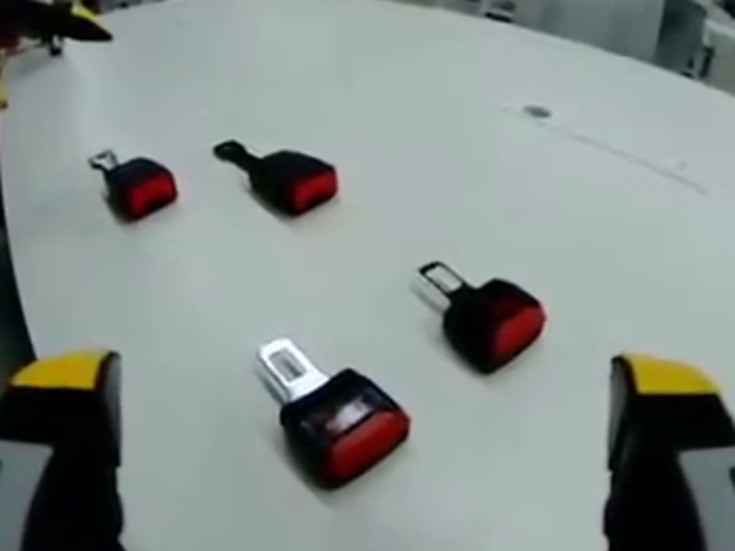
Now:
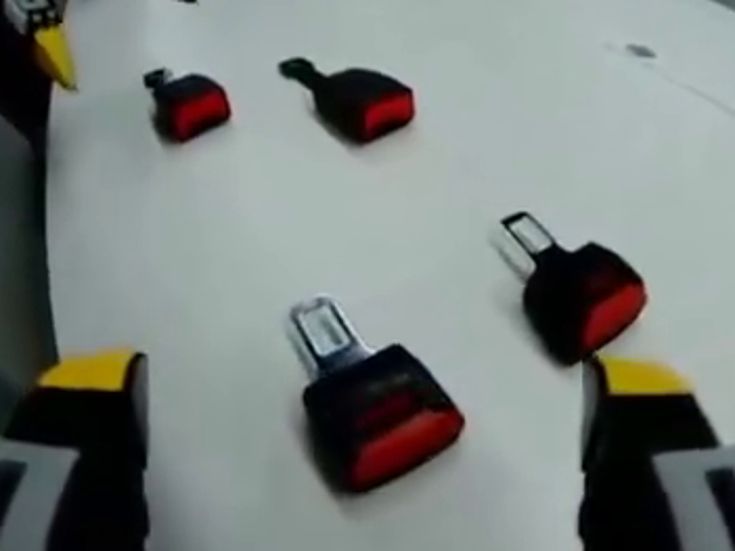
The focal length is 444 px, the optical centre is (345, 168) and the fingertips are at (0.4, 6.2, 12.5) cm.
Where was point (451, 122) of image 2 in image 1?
[369, 191]
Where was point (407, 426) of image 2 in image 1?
[367, 429]
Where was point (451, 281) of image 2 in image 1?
[379, 320]
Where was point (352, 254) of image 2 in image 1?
[298, 305]
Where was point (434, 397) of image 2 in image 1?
[385, 405]
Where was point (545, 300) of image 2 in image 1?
[461, 327]
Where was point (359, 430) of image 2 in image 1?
[330, 435]
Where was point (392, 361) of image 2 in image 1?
[347, 381]
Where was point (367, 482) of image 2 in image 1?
[340, 478]
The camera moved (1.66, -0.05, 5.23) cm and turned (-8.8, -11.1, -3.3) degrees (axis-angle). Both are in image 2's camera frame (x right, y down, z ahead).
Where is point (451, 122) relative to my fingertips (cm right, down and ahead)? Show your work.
Match in image 1: (369, 191)
Lens distortion: small
With the camera's turn undone = (369, 191) rotated by (8.8, 11.1, 3.3) degrees = (458, 126)
Shift in x = 458 - 451 = 7 px, too small to triangulate
Depth ~ 33.1 cm
Right of the camera ~ 8.1 cm
Down from the camera ~ -3.5 cm
Offset = (right, down, depth) - fingertips = (8.1, -3.5, 33.1) - (0.4, 6.2, 12.5) = (7.7, -9.7, 20.6) cm
If I closed now, would that point be between the fingertips? no
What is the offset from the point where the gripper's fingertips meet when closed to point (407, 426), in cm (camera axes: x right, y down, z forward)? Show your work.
Match in image 1: (367, 429)
Lens distortion: too large to triangulate
Depth ~ 13.5 cm
Right of the camera ~ 2.2 cm
Down from the camera ~ 9.0 cm
Offset = (right, down, depth) - fingertips = (2.2, 9.0, 13.5) - (0.4, 6.2, 12.5) = (1.8, 2.8, 1.0) cm
If I closed now, would that point be between the fingertips? no
